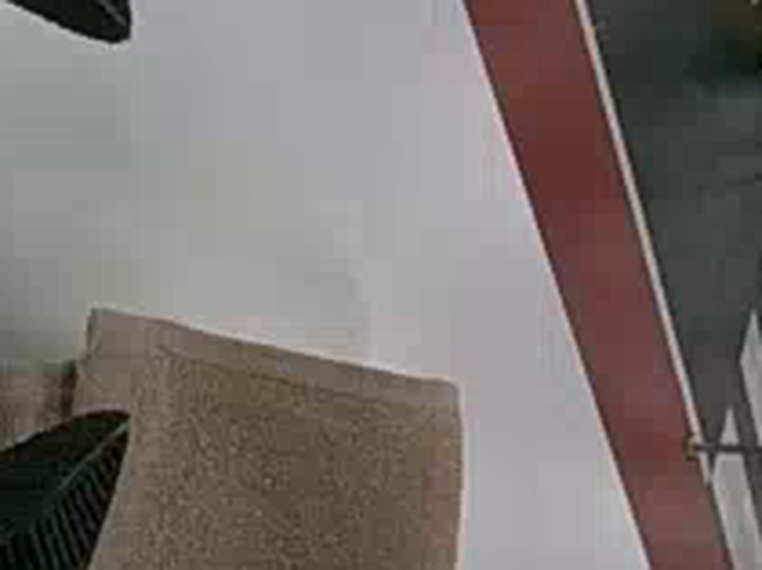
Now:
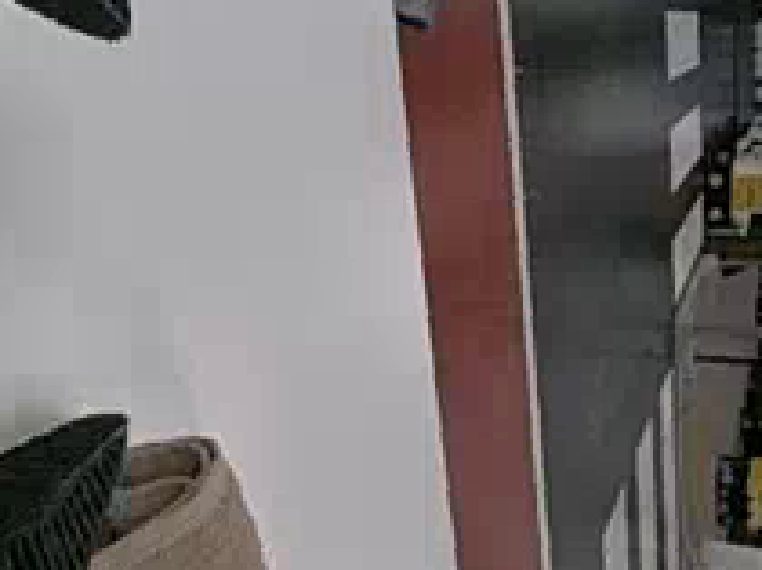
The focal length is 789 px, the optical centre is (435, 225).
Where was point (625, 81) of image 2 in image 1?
out of view
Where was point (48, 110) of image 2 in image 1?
out of view
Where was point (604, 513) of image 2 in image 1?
[737, 340]
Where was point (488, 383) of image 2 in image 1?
[592, 223]
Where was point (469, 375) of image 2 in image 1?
[571, 218]
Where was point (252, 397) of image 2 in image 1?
[246, 62]
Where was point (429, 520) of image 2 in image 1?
[518, 248]
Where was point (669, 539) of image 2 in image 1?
out of view
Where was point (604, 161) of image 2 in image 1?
out of view
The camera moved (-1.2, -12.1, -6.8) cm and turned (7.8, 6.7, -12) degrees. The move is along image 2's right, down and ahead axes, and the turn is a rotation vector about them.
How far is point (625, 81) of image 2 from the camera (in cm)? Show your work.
In image 1: out of view, so can't triangulate
Estimated depth ≈ 484.7 cm
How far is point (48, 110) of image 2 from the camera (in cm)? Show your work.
In image 1: out of view, so can't triangulate
Estimated depth ≈ 27.1 cm
